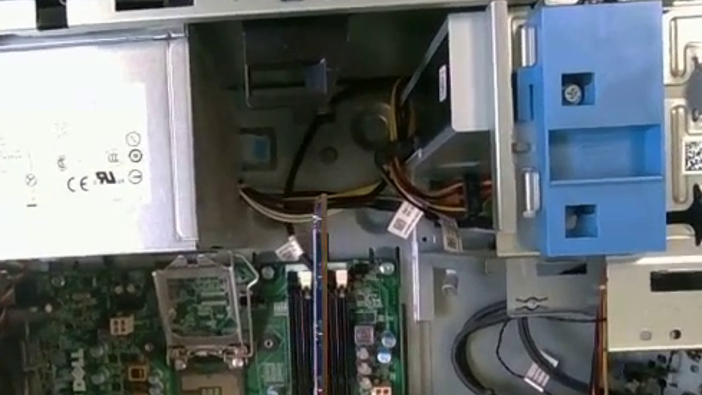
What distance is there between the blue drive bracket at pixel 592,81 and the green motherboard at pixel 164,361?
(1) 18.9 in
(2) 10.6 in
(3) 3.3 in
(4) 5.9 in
2
